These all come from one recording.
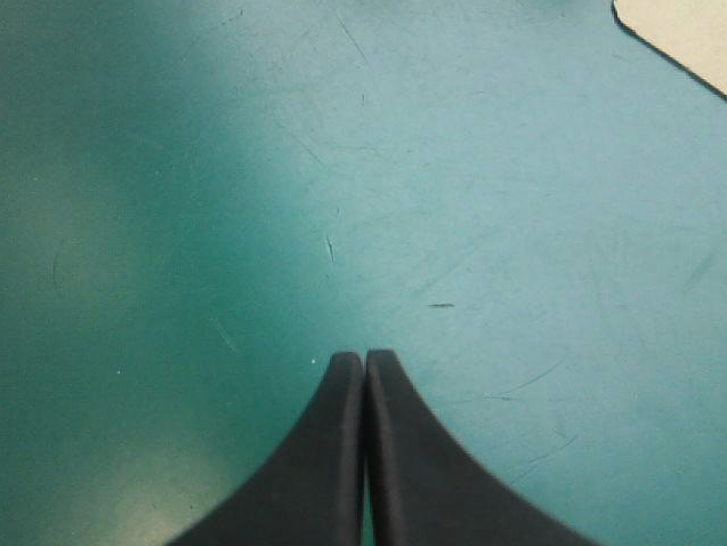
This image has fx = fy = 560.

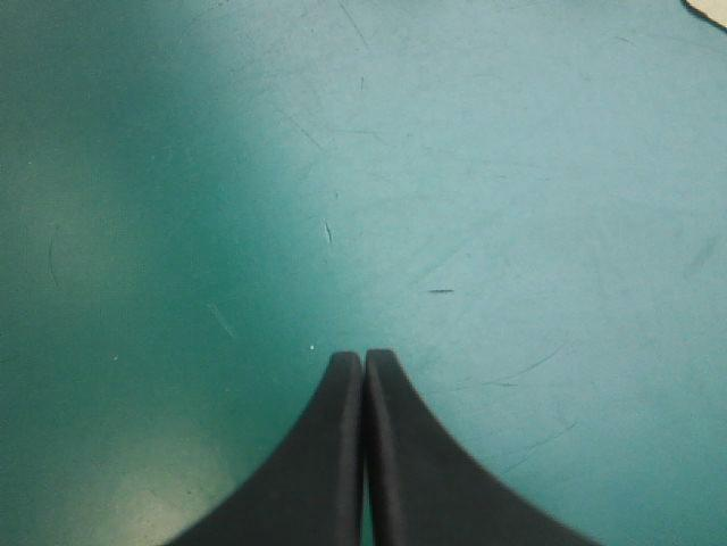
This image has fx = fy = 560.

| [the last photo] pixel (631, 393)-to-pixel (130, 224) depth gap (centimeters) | 3.3 |
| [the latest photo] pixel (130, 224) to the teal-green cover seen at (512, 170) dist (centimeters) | 15.8 |
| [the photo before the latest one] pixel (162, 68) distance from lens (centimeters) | 25.7 |
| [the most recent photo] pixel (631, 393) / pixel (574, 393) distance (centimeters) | 1.9 |
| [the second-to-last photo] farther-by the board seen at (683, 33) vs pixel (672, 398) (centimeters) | 3.8 |
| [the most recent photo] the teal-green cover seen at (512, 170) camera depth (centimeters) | 22.8 |
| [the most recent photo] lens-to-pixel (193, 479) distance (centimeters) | 20.1 |
